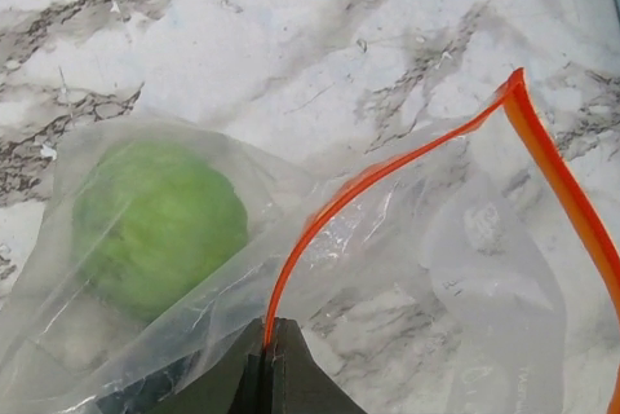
**Question:** Panning which way, left or right, would bring the green fruit at <159, 220> through the centre of the view before it exits?
(A) left
(B) right
**Answer:** (A) left

**Question:** If the green fruit at <159, 220> must end up exactly halfway across the photo, which way does it travel, right or left?
(A) left
(B) right
**Answer:** (B) right

